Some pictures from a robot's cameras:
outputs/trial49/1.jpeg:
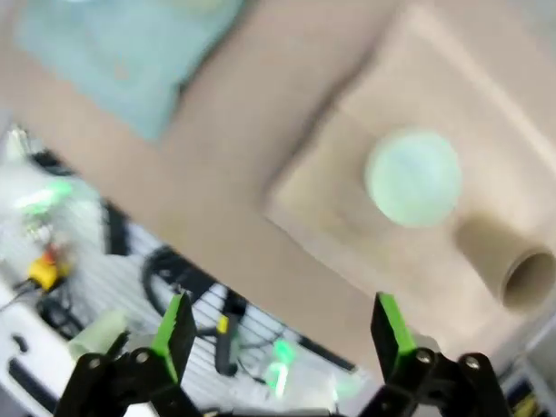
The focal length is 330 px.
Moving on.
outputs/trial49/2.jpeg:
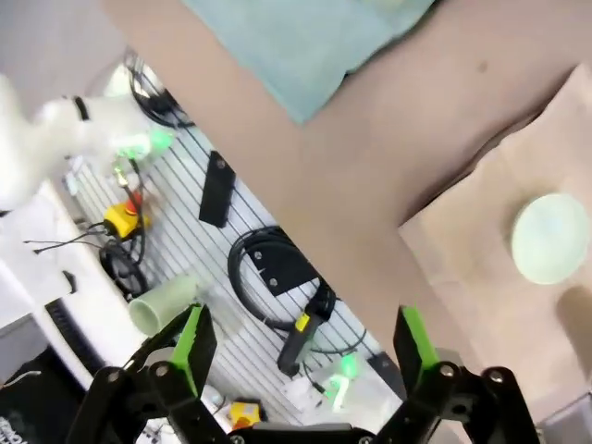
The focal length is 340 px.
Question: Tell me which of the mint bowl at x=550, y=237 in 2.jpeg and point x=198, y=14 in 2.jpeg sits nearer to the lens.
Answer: the mint bowl at x=550, y=237 in 2.jpeg

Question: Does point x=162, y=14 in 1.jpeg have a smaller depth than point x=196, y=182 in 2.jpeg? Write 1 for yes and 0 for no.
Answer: 1

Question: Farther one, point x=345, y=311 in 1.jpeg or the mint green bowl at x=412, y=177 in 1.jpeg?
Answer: point x=345, y=311 in 1.jpeg

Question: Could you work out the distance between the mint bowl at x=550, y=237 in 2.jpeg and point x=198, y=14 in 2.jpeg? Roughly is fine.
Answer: 0.58 metres

